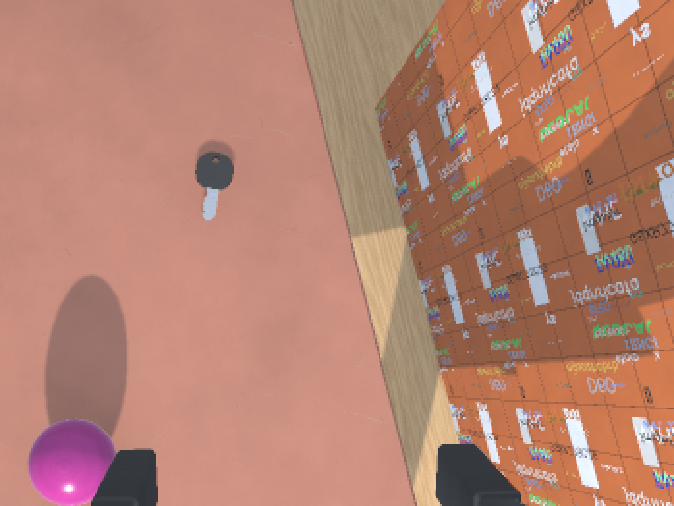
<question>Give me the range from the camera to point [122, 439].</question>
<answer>29.8 cm</answer>
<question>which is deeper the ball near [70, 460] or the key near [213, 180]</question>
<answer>the key</answer>
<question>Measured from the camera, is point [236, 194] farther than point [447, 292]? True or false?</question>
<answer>false</answer>
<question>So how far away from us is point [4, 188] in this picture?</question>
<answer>31.3 cm</answer>
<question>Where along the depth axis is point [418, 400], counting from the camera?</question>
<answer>107.8 cm</answer>
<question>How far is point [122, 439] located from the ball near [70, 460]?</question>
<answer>4.7 cm</answer>
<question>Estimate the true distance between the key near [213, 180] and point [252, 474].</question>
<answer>16.6 cm</answer>
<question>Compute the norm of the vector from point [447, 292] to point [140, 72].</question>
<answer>75.9 cm</answer>
